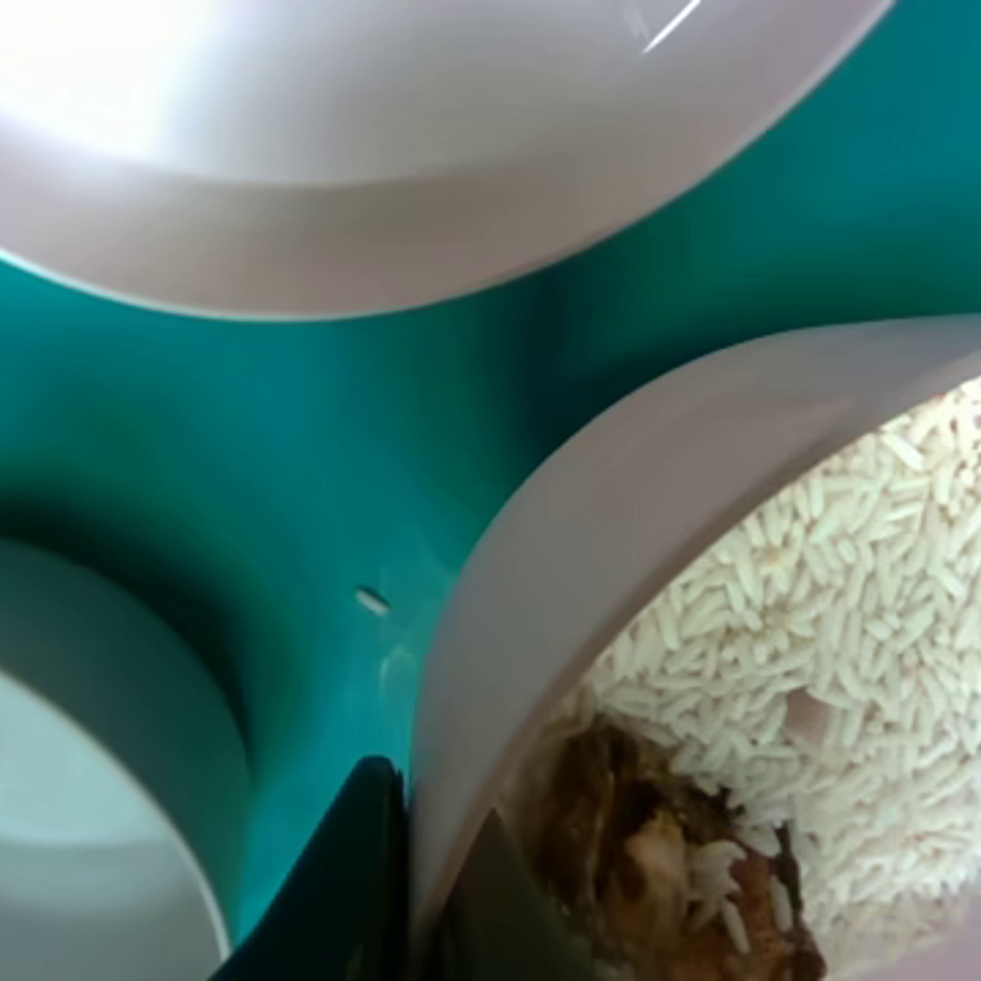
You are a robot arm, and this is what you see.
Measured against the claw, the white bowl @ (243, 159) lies left.
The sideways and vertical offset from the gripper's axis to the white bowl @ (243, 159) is 0.025 m to the left and 0.061 m up.
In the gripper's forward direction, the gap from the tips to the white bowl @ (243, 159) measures 0.069 m.
